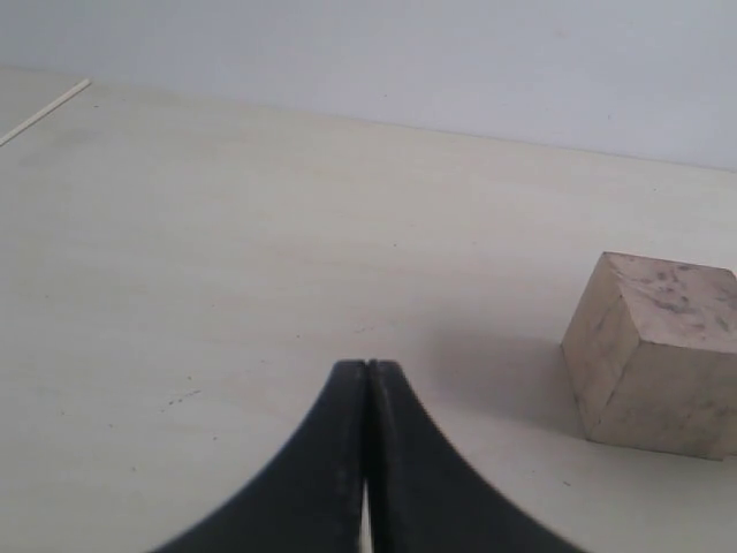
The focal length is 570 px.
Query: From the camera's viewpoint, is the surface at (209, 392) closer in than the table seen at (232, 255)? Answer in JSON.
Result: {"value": true}
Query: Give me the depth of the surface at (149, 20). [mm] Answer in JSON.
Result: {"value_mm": 644}
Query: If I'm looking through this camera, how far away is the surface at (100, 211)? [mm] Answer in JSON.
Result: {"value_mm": 464}
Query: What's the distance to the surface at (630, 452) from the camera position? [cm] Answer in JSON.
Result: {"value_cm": 31.3}
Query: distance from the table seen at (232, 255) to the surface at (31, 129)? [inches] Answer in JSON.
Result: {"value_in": 11.7}
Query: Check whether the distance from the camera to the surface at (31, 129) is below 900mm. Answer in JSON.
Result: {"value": true}
